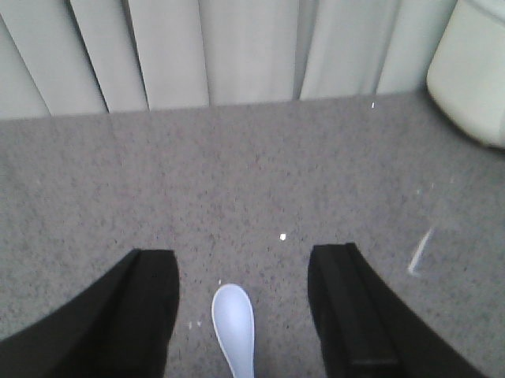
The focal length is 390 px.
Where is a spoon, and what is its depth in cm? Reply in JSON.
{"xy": [232, 309], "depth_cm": 35.5}
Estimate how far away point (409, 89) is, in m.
0.626
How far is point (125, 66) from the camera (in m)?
0.541
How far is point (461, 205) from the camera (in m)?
0.461
